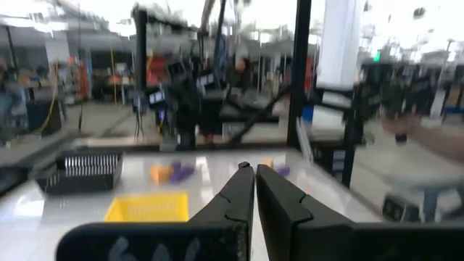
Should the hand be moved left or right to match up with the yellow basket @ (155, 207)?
Left

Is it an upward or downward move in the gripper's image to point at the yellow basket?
Down

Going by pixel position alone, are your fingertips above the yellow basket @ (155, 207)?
Yes

